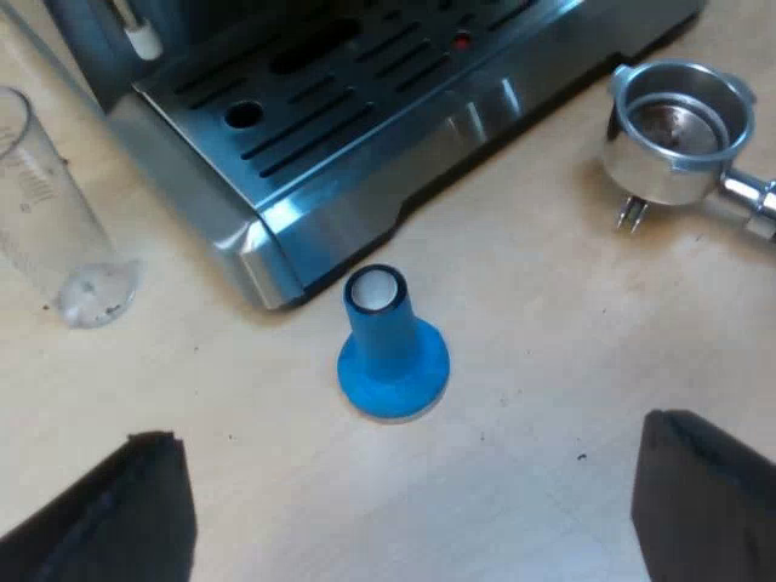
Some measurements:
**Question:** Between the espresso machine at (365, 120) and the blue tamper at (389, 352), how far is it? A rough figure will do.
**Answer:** approximately 0.12 meters

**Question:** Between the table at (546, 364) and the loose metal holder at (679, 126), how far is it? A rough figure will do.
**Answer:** approximately 0.13 meters

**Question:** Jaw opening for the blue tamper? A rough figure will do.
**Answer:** approximately 0.04 meters

